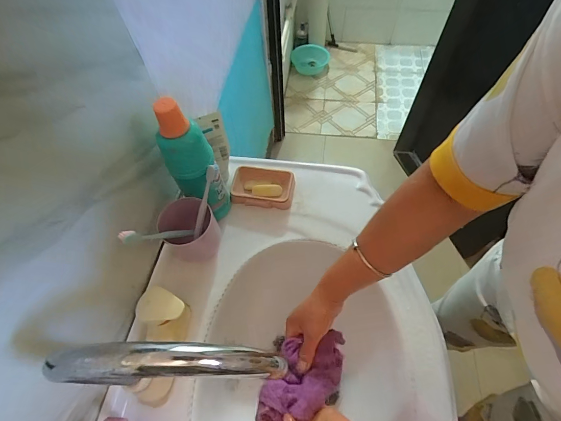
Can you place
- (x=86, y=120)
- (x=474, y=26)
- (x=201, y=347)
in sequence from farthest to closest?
(x=474, y=26) > (x=86, y=120) > (x=201, y=347)

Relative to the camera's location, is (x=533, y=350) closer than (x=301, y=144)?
Yes

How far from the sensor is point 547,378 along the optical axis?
0.956 ft

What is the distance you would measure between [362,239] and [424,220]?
8.3 cm

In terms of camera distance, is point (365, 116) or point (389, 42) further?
point (389, 42)

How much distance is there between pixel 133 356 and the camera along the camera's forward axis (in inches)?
7.76

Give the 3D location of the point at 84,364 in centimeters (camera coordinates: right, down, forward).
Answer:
(-12.9, 10.1, 20.0)

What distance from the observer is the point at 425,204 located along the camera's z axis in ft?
1.162

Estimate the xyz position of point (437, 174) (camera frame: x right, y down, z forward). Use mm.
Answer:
(177, -40, 341)

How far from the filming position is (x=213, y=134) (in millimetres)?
540

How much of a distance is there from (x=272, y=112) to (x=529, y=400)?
4.244 feet

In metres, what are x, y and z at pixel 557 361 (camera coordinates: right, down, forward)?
(0.248, 0.136, 0.271)

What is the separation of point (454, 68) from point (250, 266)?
1099 millimetres

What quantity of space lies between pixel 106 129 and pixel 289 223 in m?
0.329

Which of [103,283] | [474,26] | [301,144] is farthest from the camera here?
[301,144]

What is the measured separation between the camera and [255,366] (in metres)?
0.228

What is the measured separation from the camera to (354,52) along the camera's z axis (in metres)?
1.878

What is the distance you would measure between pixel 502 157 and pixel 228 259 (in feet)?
1.369

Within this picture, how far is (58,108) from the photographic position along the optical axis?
31.9 centimetres

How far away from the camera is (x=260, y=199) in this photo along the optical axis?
1.881ft

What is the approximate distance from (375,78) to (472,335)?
1.541 m

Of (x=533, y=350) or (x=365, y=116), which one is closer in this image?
(x=533, y=350)

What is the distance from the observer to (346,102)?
1.719m
